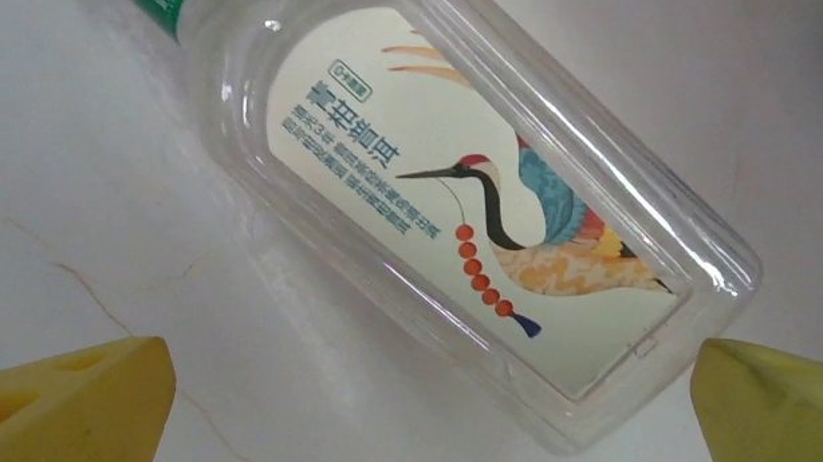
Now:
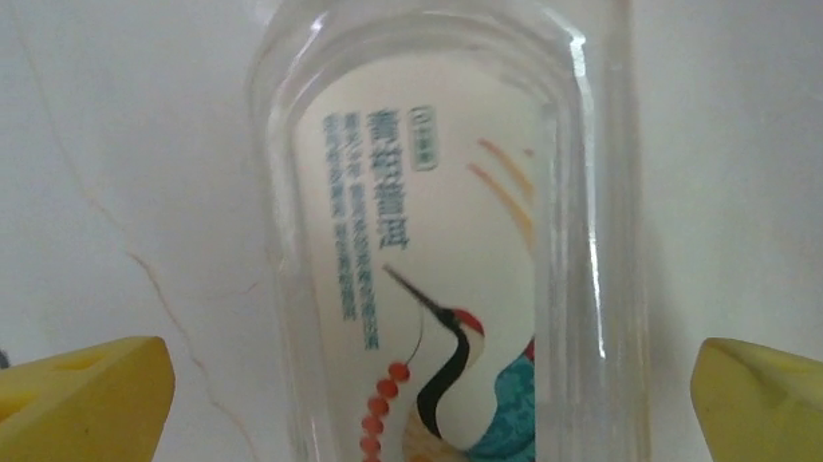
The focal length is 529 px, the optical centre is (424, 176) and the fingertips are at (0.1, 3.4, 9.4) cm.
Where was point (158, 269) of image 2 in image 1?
[87, 272]
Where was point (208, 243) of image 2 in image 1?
[135, 238]
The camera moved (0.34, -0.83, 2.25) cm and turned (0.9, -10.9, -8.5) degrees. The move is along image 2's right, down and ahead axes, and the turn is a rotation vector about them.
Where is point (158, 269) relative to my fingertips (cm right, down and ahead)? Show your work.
Same point in image 1: (87, 272)
Lens distortion: small
Corrected for the turn = (87, 272) rotated by (-0.9, 10.9, 8.5) degrees = (204, 232)
Disparity in x = 204 - 158 = 46 px
Pixels from centre = 204 - 424 = -220 px
Depth = (focal length × move right - pixels from centre × move ahead) / disparity = (529 × 0.34 - (-220) × 2.25) / 46 = (179.86 - (-495)) / 46 = 674.86 / 46 = 14.7 cm
Right of the camera = (x - centre x) × depth / focal length = (158 - 424) × 14.7 / 529 = -7.4 cm
Down from the camera = (y - centre y) × depth / focal length = (269 - 176) × 14.7 / 529 = 2.6 cm
Offset = (right, down, depth) - fingertips = (-7.4, 2.6, 14.7) - (0.1, 3.4, 9.4) = (-7.5, -0.8, 5.3) cm
If I closed now, would that point be between the fingertips? no
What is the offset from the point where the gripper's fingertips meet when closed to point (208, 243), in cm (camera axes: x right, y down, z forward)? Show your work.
Same point in image 1: (135, 238)
Lens distortion: small
Corrected for the turn = (135, 238) rotated by (-0.9, 10.9, 8.5) degrees = (248, 208)
Disparity in x = 248 - 208 = 40 px
Pixels from centre = 248 - 424 = -176 px
Depth = (focal length × move right - pixels from centre × move ahead) / disparity = (529 × 0.34 - (-176) × 2.25) / 40 = (179.86 - (-396)) / 40 = 575.86 / 40 = 14.4 cm
Right of the camera = (x - centre x) × depth / focal length = (208 - 424) × 14.4 / 529 = -5.9 cm
Down from the camera = (y - centre y) × depth / focal length = (243 - 176) × 14.4 / 529 = 1.8 cm
Offset = (right, down, depth) - fingertips = (-5.9, 1.8, 14.4) - (0.1, 3.4, 9.4) = (-6.0, -1.6, 5.0) cm
If I closed now, would that point be between the fingertips? no
